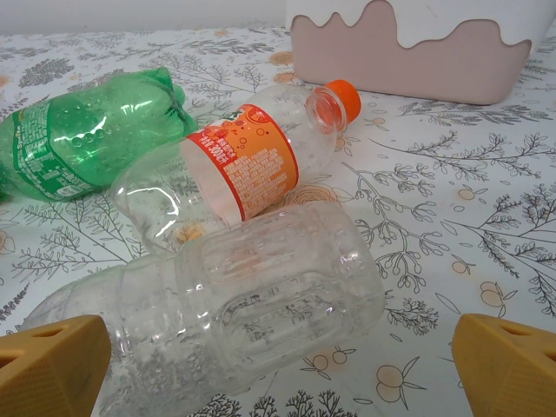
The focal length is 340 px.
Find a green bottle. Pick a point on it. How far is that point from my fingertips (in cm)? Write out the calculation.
Where the fingertips would meet: at (281, 332), depth ~ 9.4 cm
Green bottle: at (66, 145), depth ~ 20.1 cm
Forward = object depth - fingertip depth = 20.1 - 9.4 = 10.7 cm
Right of the fingertips ~ -12.7 cm
Down from the fingertips ~ -7.1 cm
Straight-line distance = sqrt(forward**2 + right**2 + down**2) = sqrt(10.7**2 + (-12.7)**2 + (-7.1)**2) = 18.1 cm
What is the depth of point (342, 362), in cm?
15.3
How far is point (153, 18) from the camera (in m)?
0.462
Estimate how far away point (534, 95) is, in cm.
27.1
